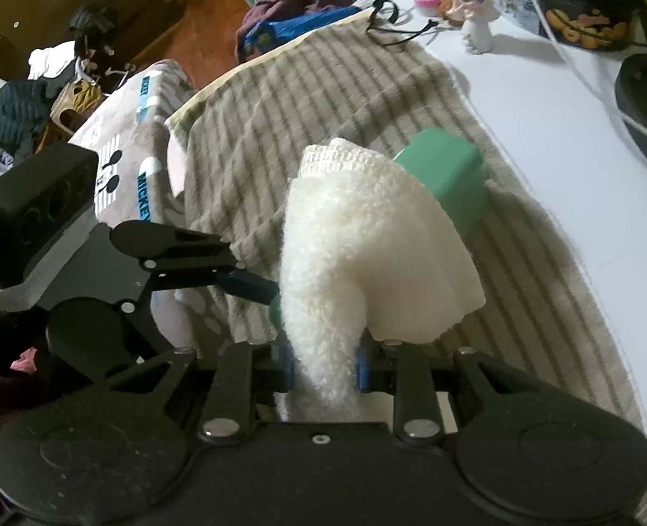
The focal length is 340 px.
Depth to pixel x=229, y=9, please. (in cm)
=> Roughly 194.3 cm from the viewpoint.
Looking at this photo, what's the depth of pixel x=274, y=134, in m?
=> Around 0.342 m.
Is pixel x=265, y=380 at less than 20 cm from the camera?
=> yep
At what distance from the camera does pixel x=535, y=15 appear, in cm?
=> It's about 24.1 cm away.
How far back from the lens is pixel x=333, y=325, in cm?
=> Roughly 10.6 cm.
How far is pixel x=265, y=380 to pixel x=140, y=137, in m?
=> Approximately 1.022 m.
